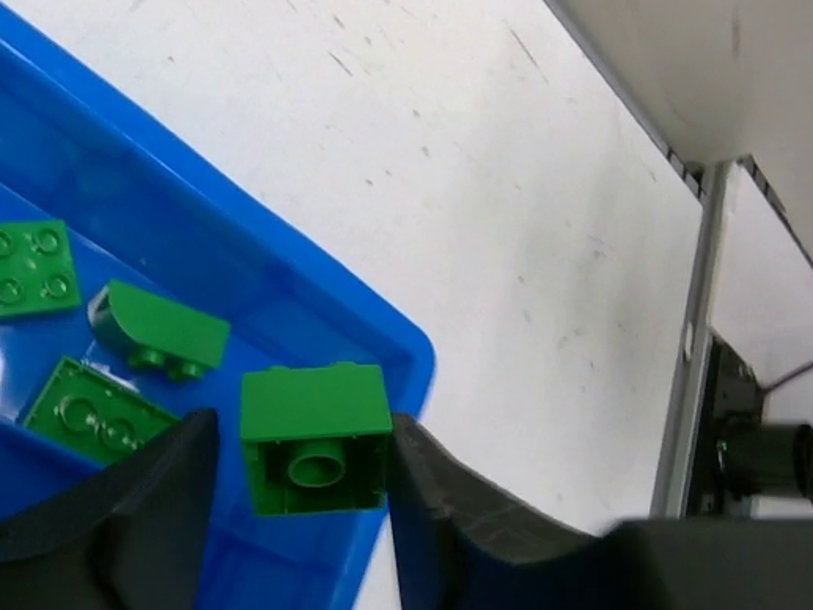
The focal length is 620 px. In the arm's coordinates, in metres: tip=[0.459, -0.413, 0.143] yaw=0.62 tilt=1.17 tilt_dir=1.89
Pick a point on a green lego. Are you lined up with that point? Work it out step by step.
Green lego: at (318, 423)
Where the gripper would land if lowered vertically: (299, 424)
Gap right in the picture ≈ -0.005 m, ignoring height (the point only appears right of the landing spot because of the viewpoint)
Gap up in the picture ≈ 0.000 m
Picture right, in the arm's axes = (cos(yaw), sin(yaw)) = (cos(0.62), sin(0.62)) = (0.814, 0.581)
Picture up, in the arm's axes = (-sin(yaw), cos(yaw)) = (-0.581, 0.814)
Move = gap right × picture right + gap up × picture up = -0.005 × (0.814, 0.581) + 0.000 × (-0.581, 0.814) = (-0.004, -0.003) m
Target = tip + move = (0.459, -0.413) + (-0.004, -0.003) = (0.455, -0.416) m
Distance to move = √((-0.004)² + (-0.003)²) = 0.005 m
Lined up (within 0.02 m)? 0.005 < 0.02, so yes
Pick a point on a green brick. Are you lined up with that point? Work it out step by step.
Green brick: at (21, 271)
Where the gripper would land if lowered vertically: (299, 424)
Gap right in the picture ≈ -0.052 m
Gap up in the picture ≈ 0.057 m
Picture right, in the arm's axes = (cos(yaw), sin(yaw)) = (cos(0.62), sin(0.62)) = (0.814, 0.581)
Picture up, in the arm's axes = (-sin(yaw), cos(yaw)) = (-0.581, 0.814)
Move = gap right × picture right + gap up × picture up = -0.052 × (0.814, 0.581) + 0.057 × (-0.581, 0.814) = (-0.075, 0.016) m
Target = tip + move = (0.459, -0.413) + (-0.075, 0.016) = (0.384, -0.397) m
Distance to move = √((-0.075)² + 0.016²) = 0.077 m
Lined up (within 0.02 m)? 0.077 ≥ 0.02, so no
